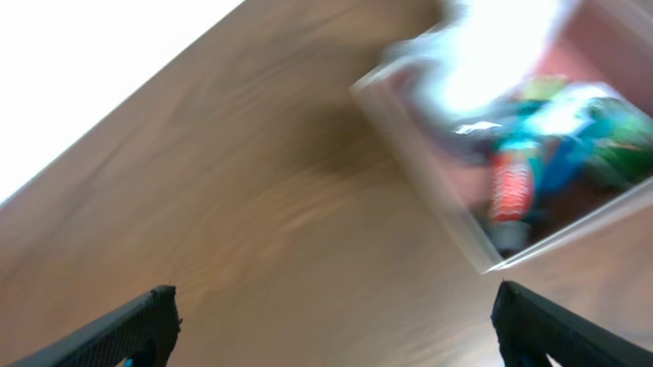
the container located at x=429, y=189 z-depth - 35.0 cm
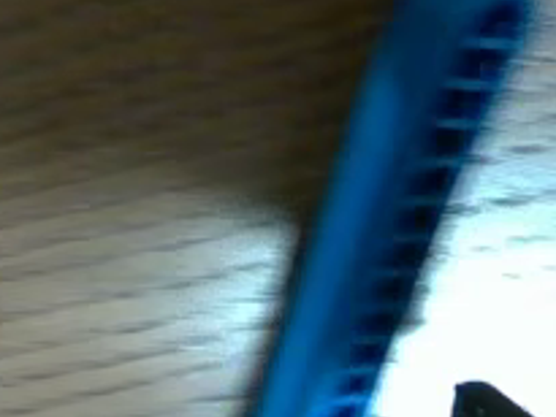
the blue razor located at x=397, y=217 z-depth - 8.9 cm
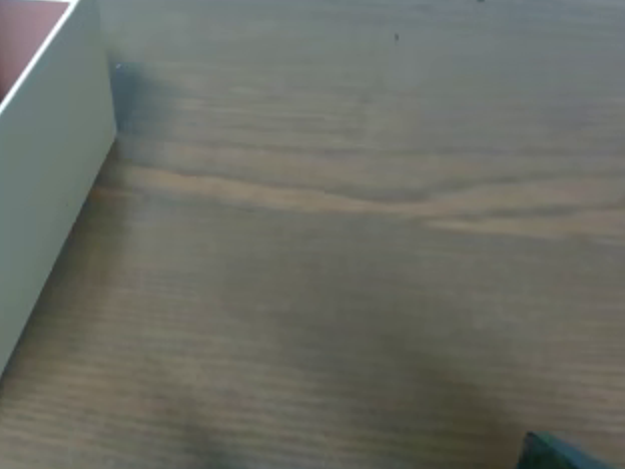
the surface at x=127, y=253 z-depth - 29.2 cm
